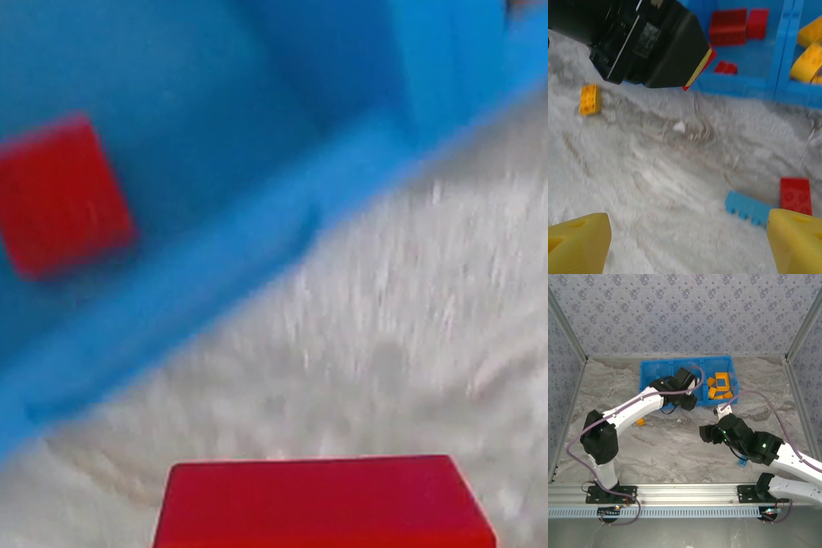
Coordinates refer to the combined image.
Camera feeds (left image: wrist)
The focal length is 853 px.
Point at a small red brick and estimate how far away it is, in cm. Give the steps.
Position in the image: (53, 194)
Edges: (30, 132), (79, 262)
Size in the image = √((79 - 30)² + (262 - 132)²) = 139 px
Real size ≈ 3.5 cm
Distance = focal length × real size / size in the image = 853 × 3.5 / 139 = 21.5 cm
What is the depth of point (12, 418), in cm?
17.6
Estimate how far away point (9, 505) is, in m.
0.23
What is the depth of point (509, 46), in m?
0.19
